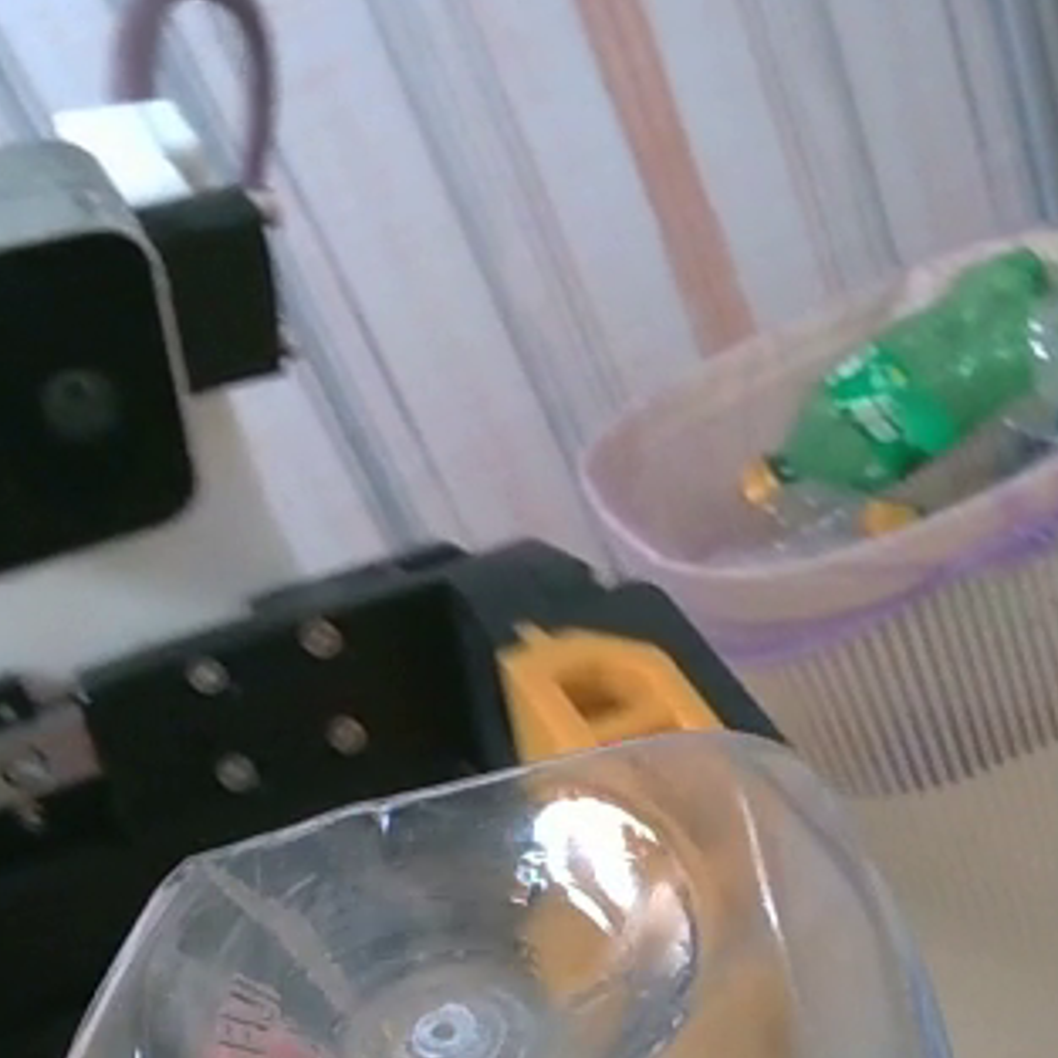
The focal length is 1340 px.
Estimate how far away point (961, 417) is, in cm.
58.2
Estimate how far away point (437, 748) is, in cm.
19.4
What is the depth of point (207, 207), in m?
0.152
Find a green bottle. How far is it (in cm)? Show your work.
Location: (941, 370)
Edge pixels: (760, 502), (1039, 300)
Size in pixels = √((1039 − 760)² + (502 − 300)²) = 344 px
Actual size ≈ 14.5 cm
Distance = focal length × actual size ÷ size in pixels = 1340 × 14.5 ÷ 344 = 56.5 cm
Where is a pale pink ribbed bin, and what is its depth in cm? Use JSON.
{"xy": [1052, 684], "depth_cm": 44.0}
